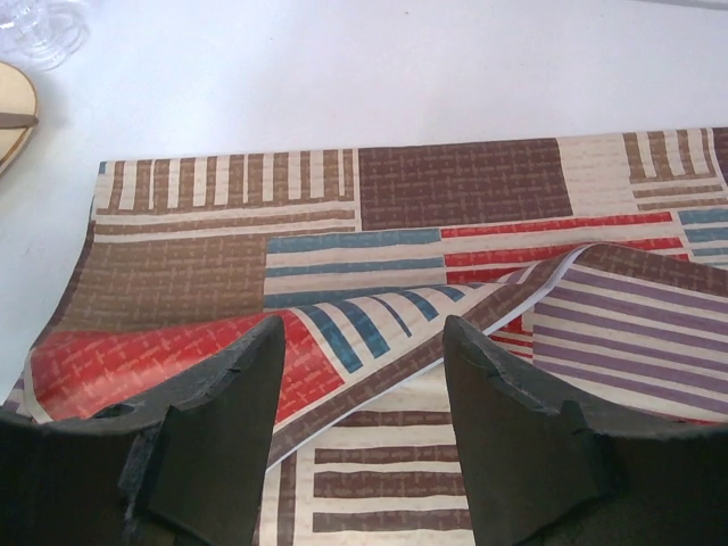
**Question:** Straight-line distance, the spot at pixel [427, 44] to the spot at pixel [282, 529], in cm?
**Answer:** 47.2 centimetres

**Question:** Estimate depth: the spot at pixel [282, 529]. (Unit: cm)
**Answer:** 30.1 centimetres

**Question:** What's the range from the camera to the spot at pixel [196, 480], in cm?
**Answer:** 7.1 centimetres

